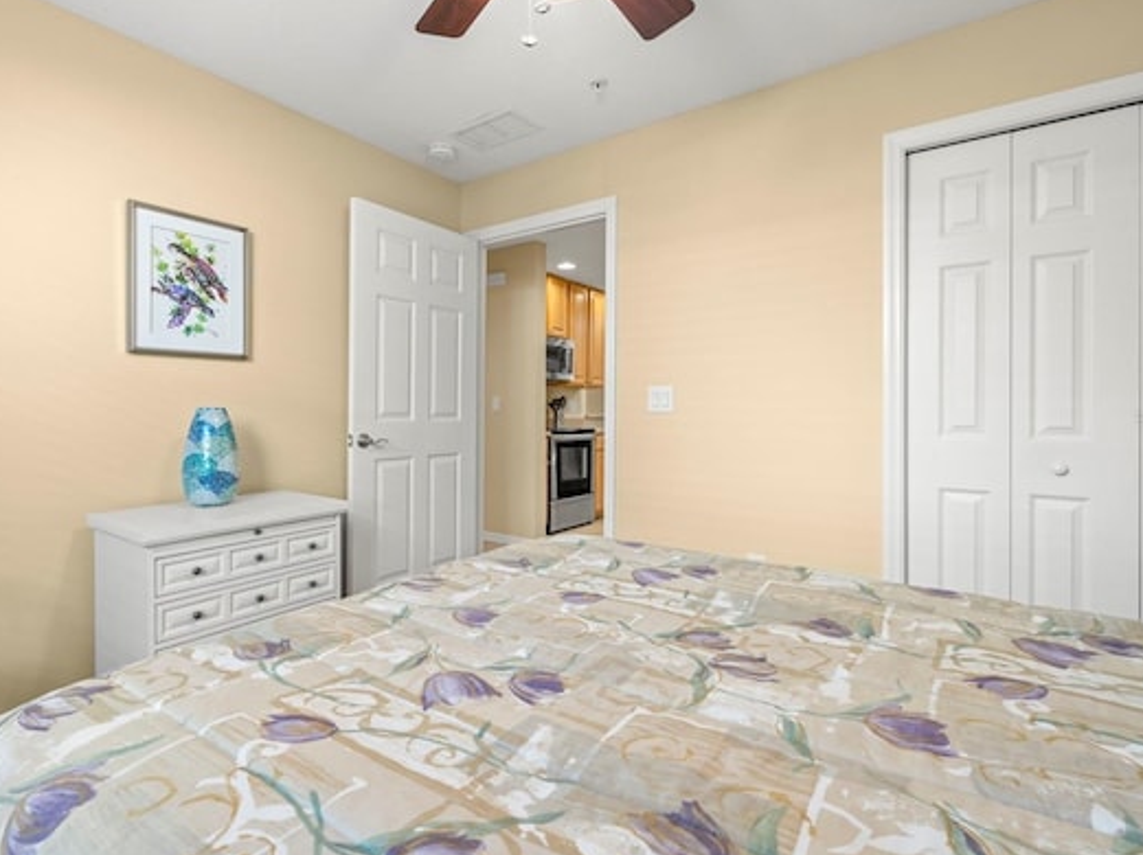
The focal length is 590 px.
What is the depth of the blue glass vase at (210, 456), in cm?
223.4
